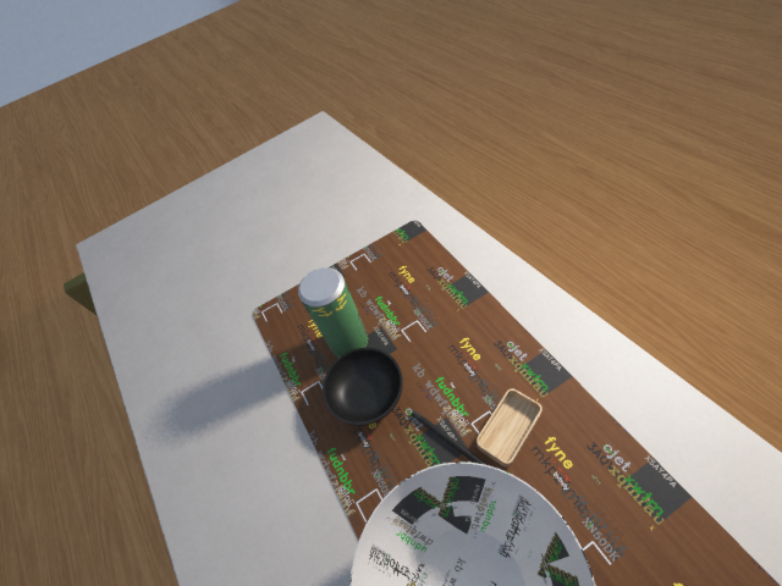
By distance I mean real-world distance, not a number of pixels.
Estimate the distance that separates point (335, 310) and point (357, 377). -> 11.3 cm.
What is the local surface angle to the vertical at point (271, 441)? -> 90°.
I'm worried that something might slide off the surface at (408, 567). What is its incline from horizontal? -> 49°.
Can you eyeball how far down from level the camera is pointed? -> 53°.
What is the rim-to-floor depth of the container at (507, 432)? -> 1.4 cm.
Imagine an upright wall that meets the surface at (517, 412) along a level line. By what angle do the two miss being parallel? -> 90°.
